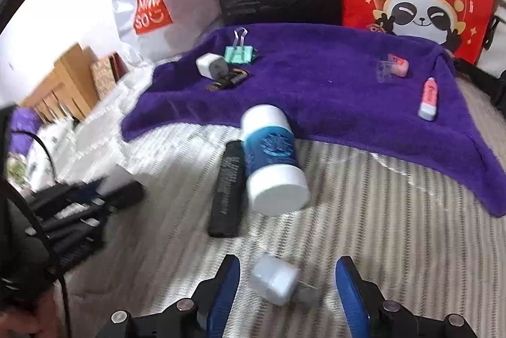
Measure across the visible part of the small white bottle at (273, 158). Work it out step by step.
Physical size ≈ 3.2 cm
Edges: (246, 166), (296, 152)
Size in the image = sqrt((296 - 246)^2 + (166 - 152)^2) = 52 px
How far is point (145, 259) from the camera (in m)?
0.14
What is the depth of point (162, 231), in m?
0.15
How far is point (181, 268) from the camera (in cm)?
13.7
